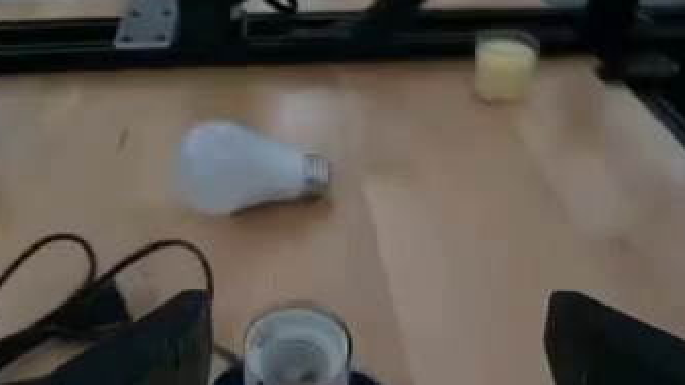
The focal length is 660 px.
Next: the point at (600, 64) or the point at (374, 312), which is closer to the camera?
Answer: point at (374, 312)
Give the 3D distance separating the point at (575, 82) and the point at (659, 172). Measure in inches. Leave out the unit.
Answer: 5.1
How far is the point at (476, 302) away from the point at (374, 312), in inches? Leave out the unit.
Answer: 2.2
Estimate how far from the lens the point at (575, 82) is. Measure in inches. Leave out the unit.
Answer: 21.9
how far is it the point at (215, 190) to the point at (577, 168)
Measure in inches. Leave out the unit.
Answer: 9.7
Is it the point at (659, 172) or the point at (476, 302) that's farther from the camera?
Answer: point at (659, 172)
